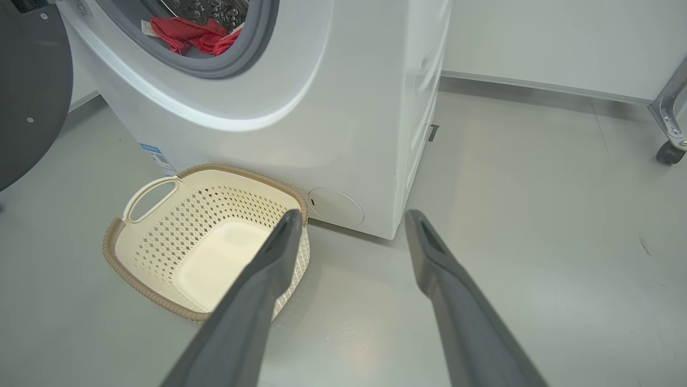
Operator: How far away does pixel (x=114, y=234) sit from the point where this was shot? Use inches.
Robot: 15.5 inches.
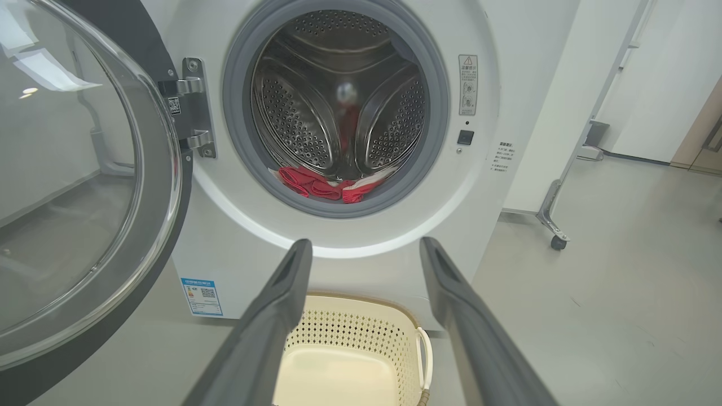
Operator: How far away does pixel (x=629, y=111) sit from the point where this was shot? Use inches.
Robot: 88.8 inches.
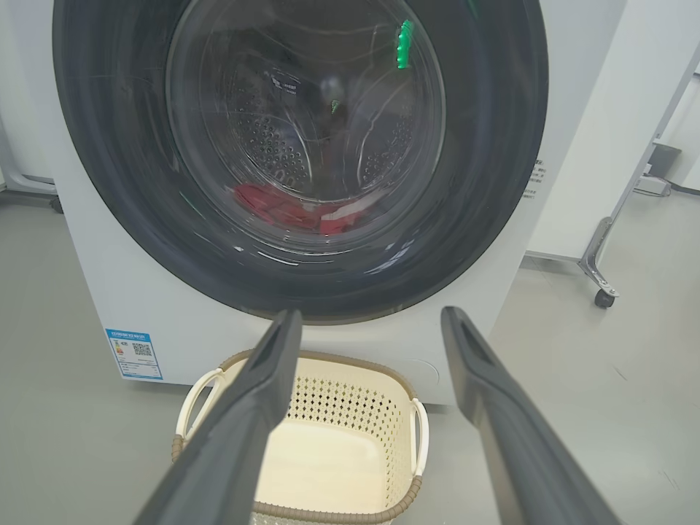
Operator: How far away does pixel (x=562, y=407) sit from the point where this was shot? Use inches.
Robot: 26.9 inches.
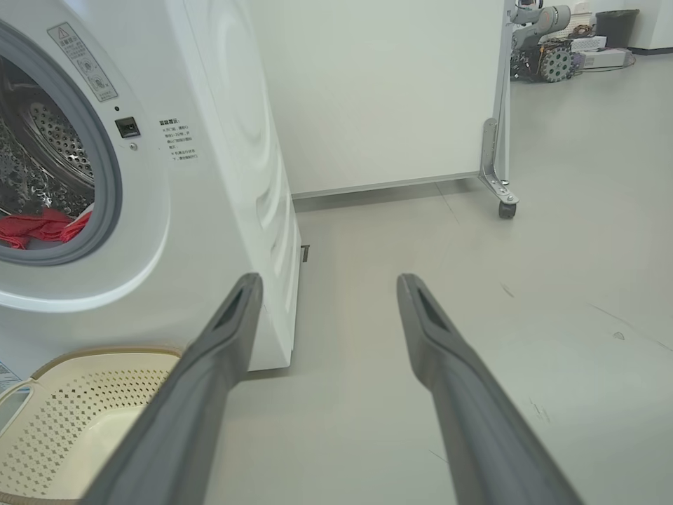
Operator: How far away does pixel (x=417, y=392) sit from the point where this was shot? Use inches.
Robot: 21.9 inches.
